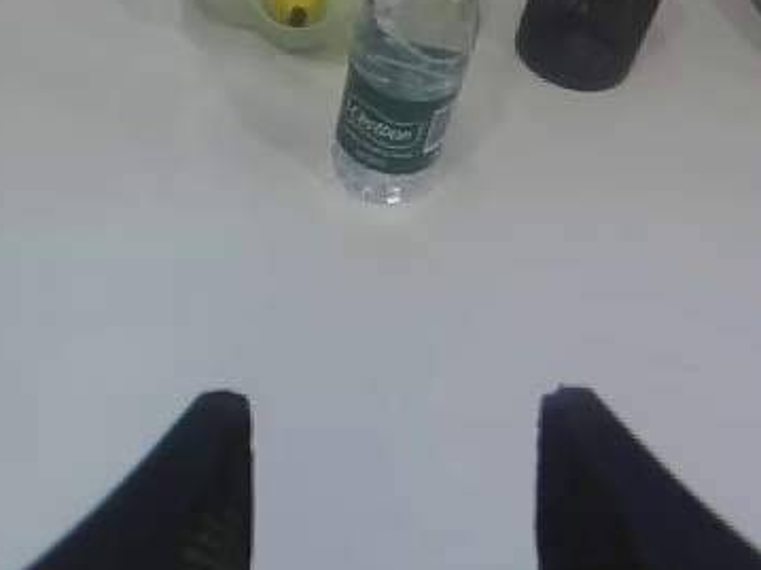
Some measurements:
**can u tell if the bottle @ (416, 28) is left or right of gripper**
It's right for the bottle @ (416, 28).

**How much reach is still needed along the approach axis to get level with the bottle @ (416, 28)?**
389 mm forward.

